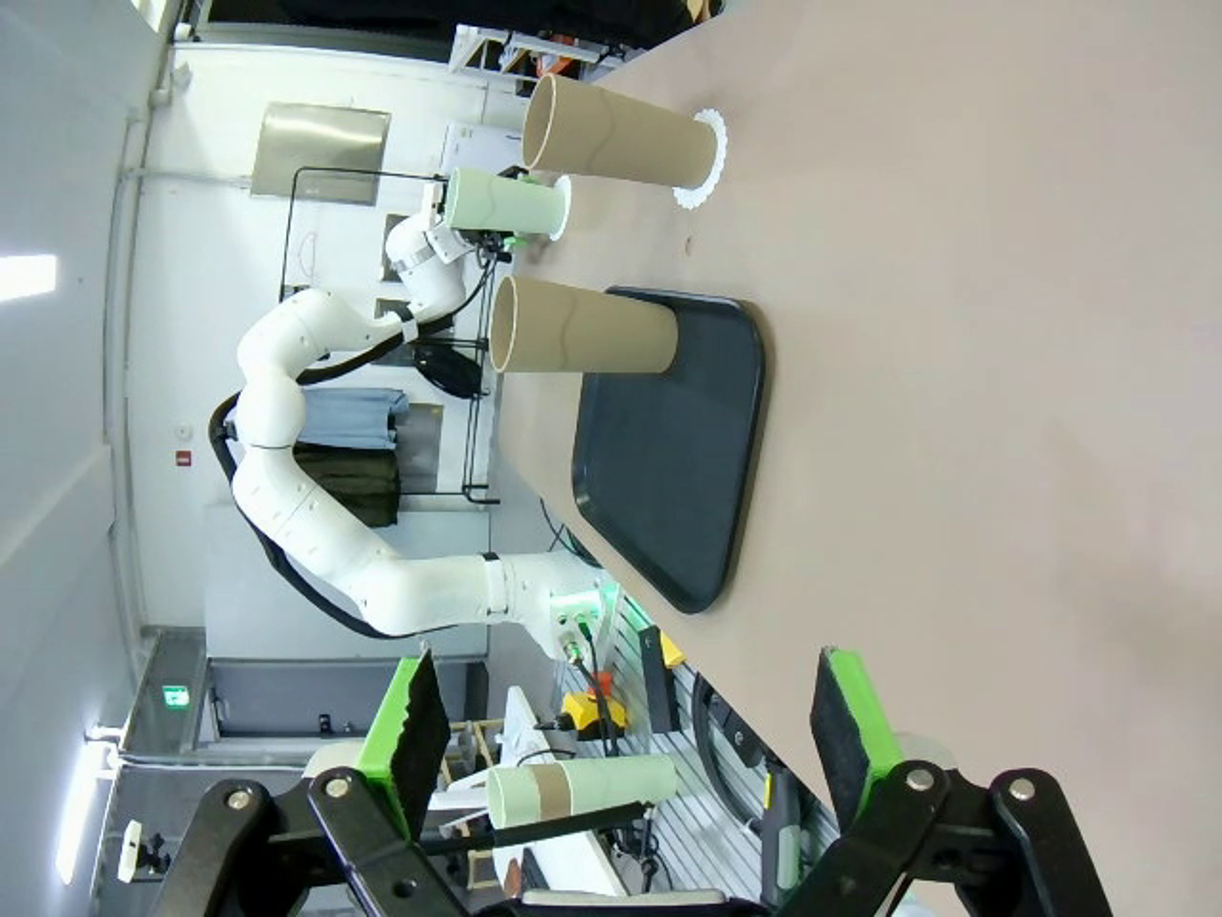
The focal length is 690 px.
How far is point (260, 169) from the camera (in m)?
3.503
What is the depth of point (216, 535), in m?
3.960
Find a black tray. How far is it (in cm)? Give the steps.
Location: (663, 447)
Edge pixels: (645, 577), (685, 295)
Apparent size = sqrt((685 - 645)^2 + (577 - 295)^2) = 285 px
Real size ≈ 26.4 cm
Depth = focal length * real size / apparent size = 690 * 26.4 / 285 = 63.9 cm
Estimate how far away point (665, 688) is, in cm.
91.0
